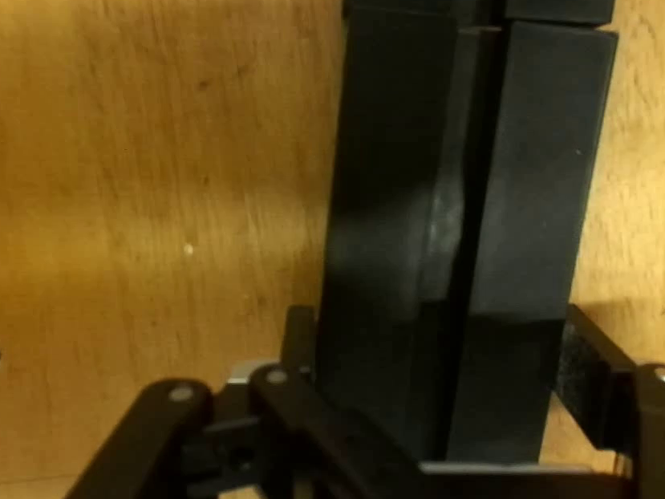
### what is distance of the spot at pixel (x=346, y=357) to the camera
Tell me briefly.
It's 16.0 centimeters away.

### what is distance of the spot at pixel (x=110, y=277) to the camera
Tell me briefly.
It's 16.5 centimeters away.

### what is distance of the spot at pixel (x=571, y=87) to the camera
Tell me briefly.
It's 14.6 centimeters away.

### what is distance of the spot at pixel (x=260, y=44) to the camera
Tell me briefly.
It's 15.3 centimeters away.

